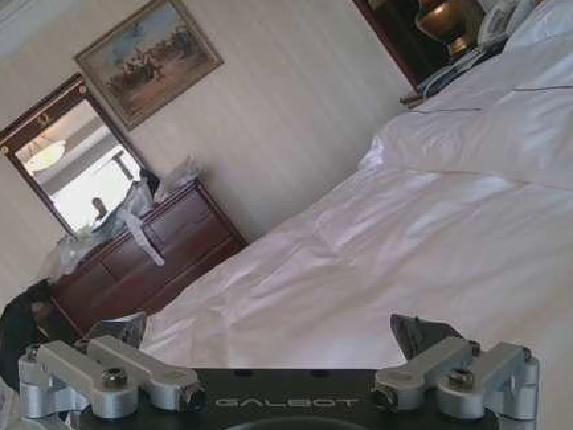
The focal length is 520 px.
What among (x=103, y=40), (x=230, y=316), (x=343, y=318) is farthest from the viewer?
(x=103, y=40)

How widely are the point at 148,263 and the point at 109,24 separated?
65.48 inches

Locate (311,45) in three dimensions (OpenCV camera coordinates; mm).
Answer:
(172, -1182, 3613)

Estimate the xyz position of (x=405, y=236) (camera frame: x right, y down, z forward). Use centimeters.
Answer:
(19.2, 3.4, 86.2)

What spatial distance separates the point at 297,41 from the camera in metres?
3.60

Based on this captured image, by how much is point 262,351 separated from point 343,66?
122.59 inches

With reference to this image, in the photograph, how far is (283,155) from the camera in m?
3.66

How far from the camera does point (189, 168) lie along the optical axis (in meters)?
3.12

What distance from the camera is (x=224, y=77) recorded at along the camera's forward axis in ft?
11.64

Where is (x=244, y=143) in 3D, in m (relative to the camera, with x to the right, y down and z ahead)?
(-0.298, -0.501, 3.613)

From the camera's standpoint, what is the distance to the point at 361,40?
3.65m

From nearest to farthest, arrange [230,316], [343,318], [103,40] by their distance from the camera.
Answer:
[343,318], [230,316], [103,40]

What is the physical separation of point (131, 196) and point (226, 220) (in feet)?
1.97

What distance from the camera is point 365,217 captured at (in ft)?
3.78

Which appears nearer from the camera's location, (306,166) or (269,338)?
(269,338)

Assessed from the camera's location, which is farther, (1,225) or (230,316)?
(1,225)

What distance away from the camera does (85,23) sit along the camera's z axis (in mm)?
3381

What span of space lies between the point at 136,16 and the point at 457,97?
272.2cm

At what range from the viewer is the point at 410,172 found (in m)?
1.24

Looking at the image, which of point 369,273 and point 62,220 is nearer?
point 369,273

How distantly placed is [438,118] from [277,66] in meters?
2.50

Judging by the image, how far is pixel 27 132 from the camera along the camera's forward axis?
3332 mm

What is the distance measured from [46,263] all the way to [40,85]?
1224 mm
